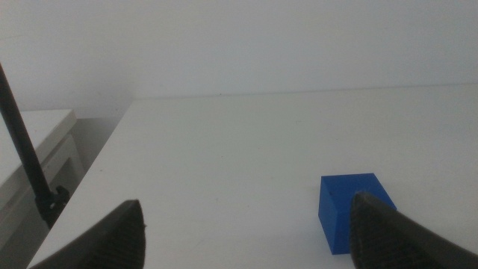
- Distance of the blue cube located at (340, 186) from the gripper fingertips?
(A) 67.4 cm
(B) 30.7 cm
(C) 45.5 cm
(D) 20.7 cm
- (D) 20.7 cm
